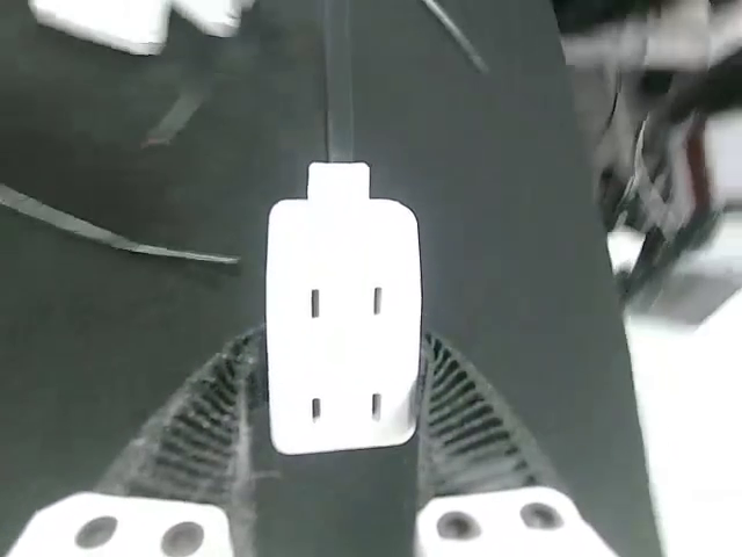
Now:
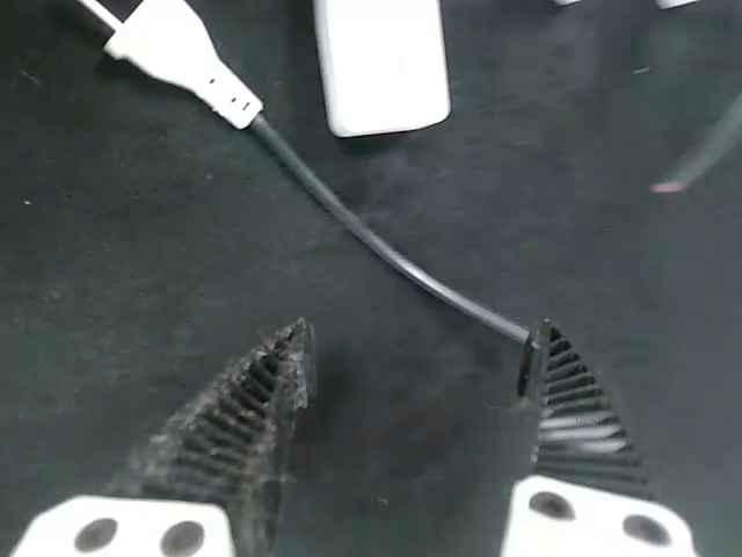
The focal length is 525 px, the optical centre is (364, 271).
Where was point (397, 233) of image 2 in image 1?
[88, 217]
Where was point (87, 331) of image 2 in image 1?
out of view
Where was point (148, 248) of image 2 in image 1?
out of view
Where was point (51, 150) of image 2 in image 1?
out of view
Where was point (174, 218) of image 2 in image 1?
out of view
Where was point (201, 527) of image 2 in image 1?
on the gripper
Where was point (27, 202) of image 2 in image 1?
out of view
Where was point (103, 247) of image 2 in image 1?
out of view
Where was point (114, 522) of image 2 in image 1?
on the gripper
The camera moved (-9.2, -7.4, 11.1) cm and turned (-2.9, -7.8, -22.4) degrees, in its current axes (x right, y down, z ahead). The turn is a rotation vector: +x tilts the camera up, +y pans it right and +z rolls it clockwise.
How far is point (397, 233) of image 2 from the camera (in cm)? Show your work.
Same point in image 1: (88, 217)
Lens distortion: small
Corrected for the turn = (88, 217) rotated by (2.9, 7.8, 22.4) degrees = (213, 111)
Shift in x = 213 - 397 = -184 px
Pixels from centre = 213 - 364 = -151 px
Depth = (focal length * move right - pixels from centre * move ahead) / shift = (525 * (-9.2) - (-151) * 11.1) / (-184) = (-4830 - (-1676.1)) / (-184) = -3153.9 / (-184) = 17.1 cm
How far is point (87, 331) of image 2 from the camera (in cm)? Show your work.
Same point in image 1: out of view, so can't triangulate
Depth by eye ≈ 15.4 cm
